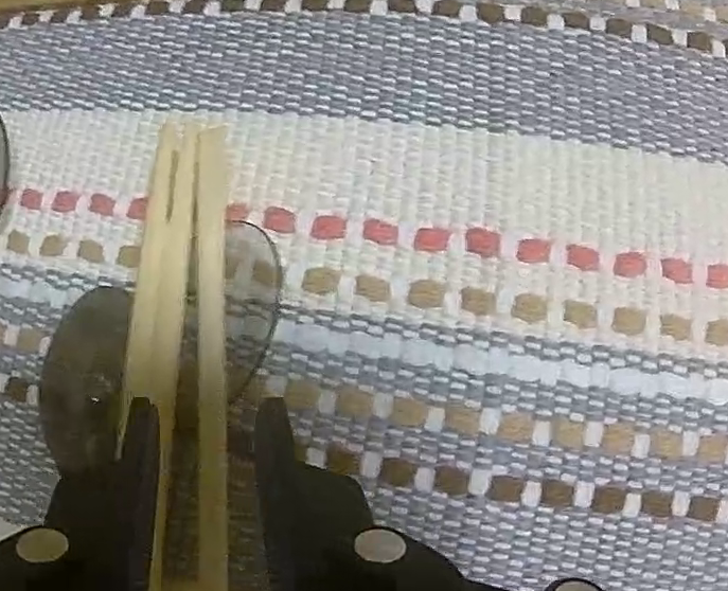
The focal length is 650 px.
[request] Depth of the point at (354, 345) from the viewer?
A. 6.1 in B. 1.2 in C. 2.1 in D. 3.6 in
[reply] A
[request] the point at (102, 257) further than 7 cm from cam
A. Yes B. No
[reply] A
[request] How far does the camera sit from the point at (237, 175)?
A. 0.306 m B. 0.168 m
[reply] B
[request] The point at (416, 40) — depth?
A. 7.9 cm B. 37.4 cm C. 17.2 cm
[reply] C
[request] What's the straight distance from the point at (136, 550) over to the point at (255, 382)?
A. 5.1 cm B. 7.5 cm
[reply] B
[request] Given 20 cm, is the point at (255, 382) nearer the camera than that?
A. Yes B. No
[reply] A
